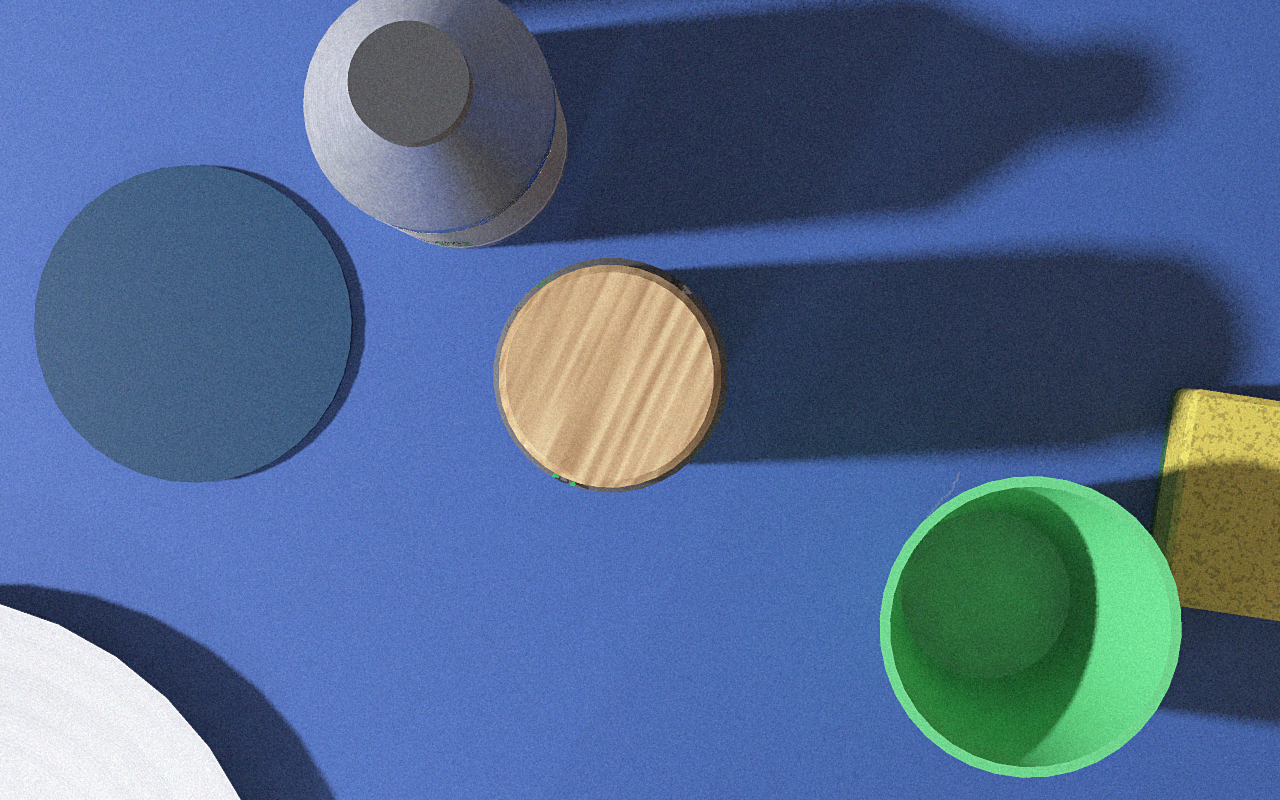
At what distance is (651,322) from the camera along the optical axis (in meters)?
0.594

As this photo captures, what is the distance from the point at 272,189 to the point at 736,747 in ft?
0.772

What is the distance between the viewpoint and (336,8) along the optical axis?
739 mm

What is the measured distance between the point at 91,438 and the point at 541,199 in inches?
6.69

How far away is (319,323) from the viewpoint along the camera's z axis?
0.738 meters

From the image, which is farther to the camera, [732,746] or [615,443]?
[732,746]

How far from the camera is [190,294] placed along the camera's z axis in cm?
73.7

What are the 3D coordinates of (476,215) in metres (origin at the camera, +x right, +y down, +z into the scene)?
(-0.044, -0.050, 0.615)

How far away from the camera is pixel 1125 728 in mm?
656

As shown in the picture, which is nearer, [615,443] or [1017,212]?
[615,443]

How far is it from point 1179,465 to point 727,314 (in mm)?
151

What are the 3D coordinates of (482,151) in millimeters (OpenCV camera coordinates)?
(-41, -65, 595)

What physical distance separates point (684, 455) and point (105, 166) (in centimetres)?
25.1

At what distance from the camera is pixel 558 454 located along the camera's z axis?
1.952 ft

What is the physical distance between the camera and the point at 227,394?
29.06 inches

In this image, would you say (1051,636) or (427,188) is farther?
(1051,636)

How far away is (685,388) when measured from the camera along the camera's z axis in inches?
23.41
